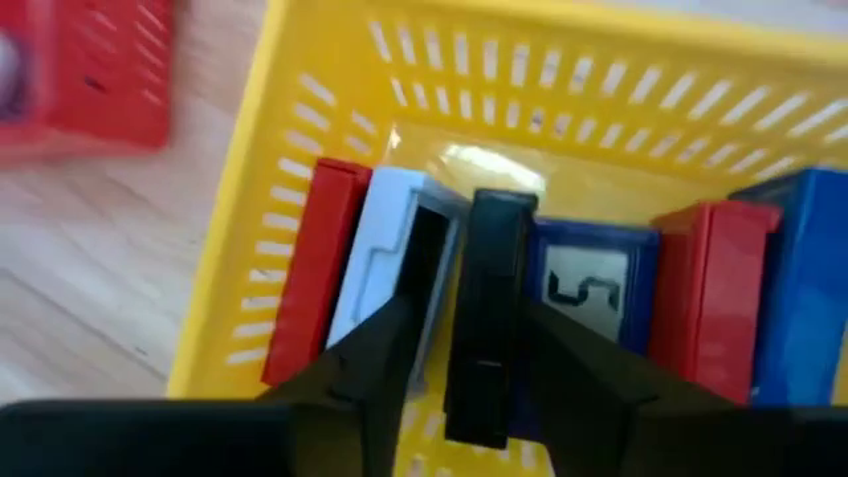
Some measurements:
In this picture, the white label @ (591, 292) is left of the gripper or right?
Answer:
right
The yellow basket @ (318, 80) is to the right of the end effector, true? Return a boolean.
Answer:
False
How far should I advance the hand so its fingertips are level with the yellow basket @ (318, 80) in cm? Number only.
Answer:
2.1
wrist camera vertical offset from the tool axis to the white label @ (591, 292)
[cm] Number only. Positive means up.
Answer:
0.9
